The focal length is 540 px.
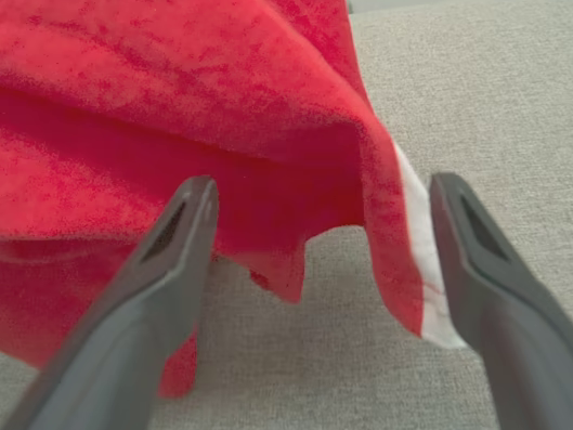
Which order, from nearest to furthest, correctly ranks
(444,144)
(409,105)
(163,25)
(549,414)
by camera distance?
(549,414) < (163,25) < (444,144) < (409,105)

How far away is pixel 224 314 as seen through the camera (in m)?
0.237

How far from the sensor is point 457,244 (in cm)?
8.8

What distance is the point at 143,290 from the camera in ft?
0.270

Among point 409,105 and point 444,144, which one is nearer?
point 444,144

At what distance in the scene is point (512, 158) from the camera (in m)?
0.271

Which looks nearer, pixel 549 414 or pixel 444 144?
pixel 549 414

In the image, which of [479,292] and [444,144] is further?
[444,144]

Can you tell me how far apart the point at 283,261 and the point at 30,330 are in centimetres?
8.6

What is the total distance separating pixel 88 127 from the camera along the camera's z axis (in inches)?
5.44

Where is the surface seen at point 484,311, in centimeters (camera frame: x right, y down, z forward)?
(3.0, 1.4, 8.1)

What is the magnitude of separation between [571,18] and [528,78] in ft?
0.320

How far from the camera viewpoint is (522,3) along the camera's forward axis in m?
0.411

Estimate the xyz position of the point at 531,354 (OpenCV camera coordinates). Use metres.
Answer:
(0.032, 0.018, 0.072)

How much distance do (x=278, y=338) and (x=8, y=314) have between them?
10.1 cm

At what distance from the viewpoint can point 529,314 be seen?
0.076 meters

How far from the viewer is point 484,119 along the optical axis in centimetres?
29.6

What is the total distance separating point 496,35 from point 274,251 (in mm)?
283

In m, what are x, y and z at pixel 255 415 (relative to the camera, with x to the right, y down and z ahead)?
(-0.011, 0.074, 0.208)

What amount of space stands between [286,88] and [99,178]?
0.058 metres

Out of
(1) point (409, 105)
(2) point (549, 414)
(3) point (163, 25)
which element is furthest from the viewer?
(1) point (409, 105)

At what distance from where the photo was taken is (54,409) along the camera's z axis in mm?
65
